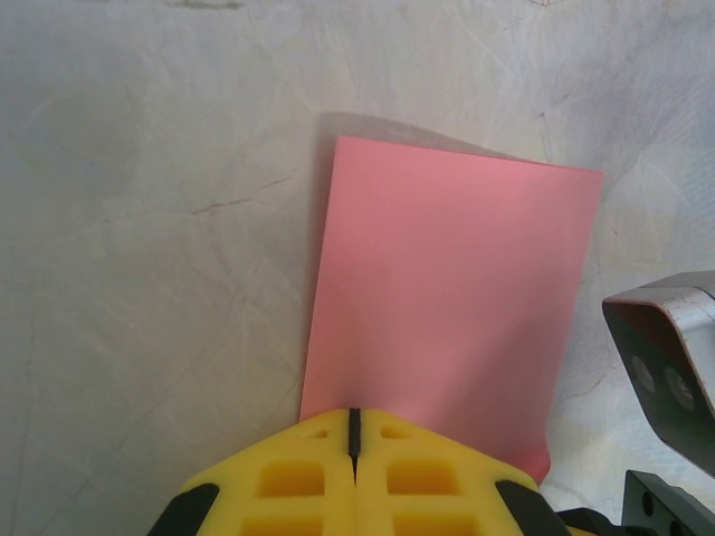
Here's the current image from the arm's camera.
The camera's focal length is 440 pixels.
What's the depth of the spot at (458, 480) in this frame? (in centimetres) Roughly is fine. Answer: 7 cm.
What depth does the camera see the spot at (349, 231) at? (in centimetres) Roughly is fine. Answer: 8 cm.
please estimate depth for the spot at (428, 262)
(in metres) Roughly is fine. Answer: 0.10 m.
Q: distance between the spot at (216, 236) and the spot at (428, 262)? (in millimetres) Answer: 47 mm.
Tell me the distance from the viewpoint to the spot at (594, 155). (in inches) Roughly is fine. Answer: 5 in.
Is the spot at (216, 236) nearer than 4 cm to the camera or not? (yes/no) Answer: No.
